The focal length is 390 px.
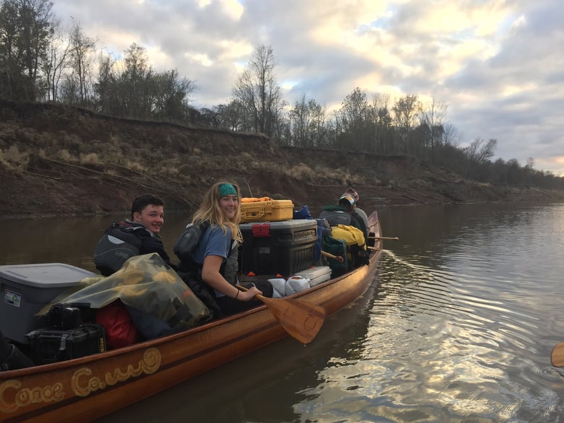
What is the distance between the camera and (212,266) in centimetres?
342

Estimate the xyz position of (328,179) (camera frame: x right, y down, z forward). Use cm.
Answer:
(446, -312, 3731)

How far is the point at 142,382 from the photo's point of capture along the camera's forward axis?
311 centimetres

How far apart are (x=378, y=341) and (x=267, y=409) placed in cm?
200

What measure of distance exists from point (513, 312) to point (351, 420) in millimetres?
3916

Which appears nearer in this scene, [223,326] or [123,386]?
[123,386]

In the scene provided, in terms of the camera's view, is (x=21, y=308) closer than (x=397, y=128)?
Yes

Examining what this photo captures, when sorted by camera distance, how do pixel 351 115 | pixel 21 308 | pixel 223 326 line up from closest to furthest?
pixel 21 308 → pixel 223 326 → pixel 351 115

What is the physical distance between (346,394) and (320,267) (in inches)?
91.1

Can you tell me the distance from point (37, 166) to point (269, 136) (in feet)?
87.8

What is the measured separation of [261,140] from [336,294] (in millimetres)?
35161

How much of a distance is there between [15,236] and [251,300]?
12223 mm

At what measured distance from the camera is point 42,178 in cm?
2066

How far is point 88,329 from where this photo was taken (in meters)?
2.81

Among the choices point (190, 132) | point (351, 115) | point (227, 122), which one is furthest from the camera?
point (351, 115)

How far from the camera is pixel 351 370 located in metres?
4.07

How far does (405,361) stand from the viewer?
4.23 meters

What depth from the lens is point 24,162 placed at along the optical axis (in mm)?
20719

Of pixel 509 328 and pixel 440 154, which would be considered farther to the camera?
pixel 440 154

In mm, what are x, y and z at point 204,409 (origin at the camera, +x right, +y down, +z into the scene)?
(-665, 1692, 3299)

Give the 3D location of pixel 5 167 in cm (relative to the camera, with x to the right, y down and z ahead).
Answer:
(-1383, -220, 1936)

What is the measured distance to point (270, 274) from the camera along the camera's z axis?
512cm

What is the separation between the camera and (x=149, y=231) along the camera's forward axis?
372 centimetres
